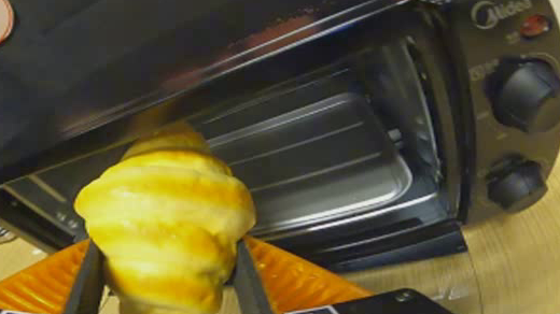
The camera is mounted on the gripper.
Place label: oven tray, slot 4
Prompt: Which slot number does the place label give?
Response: The label gives slot 4.

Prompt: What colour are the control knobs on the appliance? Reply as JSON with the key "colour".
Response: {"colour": "black"}

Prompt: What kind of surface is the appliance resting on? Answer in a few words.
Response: A light wood-look surface

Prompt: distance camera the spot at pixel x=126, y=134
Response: 5.5 inches

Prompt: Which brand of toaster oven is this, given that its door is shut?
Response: The door is actually open, and the brand on the oven is Midea.

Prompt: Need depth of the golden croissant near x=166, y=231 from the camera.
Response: 4.8 inches

